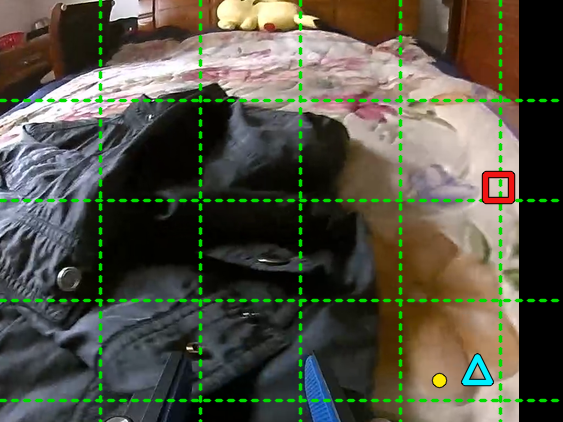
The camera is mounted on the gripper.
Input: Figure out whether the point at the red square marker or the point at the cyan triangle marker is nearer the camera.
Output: The point at the cyan triangle marker.
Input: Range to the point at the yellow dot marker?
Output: ~0.153 meters.
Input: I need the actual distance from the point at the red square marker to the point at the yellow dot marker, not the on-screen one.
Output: ~0.295 meters.
